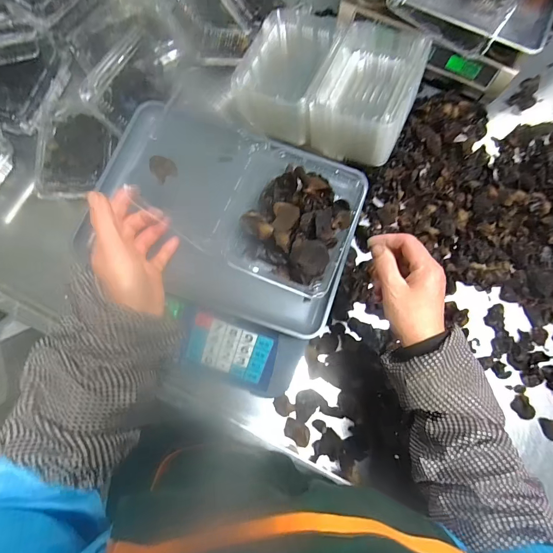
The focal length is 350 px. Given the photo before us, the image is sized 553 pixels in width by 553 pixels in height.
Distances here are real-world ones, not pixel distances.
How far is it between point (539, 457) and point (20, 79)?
99.0 centimetres

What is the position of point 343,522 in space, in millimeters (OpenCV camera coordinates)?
(42, 154, 217)

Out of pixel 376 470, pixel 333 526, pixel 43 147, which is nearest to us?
pixel 333 526

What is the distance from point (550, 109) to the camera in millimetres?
645

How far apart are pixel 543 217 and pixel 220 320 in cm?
54.1

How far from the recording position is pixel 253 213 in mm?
417

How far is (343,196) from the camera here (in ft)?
1.47

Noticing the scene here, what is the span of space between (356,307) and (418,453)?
0.24m

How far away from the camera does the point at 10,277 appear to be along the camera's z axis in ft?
2.05

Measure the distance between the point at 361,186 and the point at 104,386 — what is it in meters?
0.36

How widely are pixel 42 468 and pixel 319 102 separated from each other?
20.91 inches

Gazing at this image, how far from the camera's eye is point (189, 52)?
57.4 cm

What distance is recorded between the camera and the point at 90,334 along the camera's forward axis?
0.28 meters

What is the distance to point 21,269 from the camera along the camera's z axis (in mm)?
631

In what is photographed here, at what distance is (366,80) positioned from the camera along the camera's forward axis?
1.852 ft

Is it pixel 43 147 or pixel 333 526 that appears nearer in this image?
pixel 333 526

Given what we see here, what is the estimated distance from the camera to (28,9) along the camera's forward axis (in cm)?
51.0

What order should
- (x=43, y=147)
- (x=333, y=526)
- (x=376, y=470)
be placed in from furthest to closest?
(x=43, y=147) > (x=376, y=470) > (x=333, y=526)

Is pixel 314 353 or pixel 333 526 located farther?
pixel 314 353

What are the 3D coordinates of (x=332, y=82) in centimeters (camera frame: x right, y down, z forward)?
(8.6, -29.6, 52.9)

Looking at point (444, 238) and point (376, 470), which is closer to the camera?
point (376, 470)

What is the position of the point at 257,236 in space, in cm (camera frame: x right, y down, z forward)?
(-2.4, -5.0, 42.4)

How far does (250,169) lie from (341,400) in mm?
367
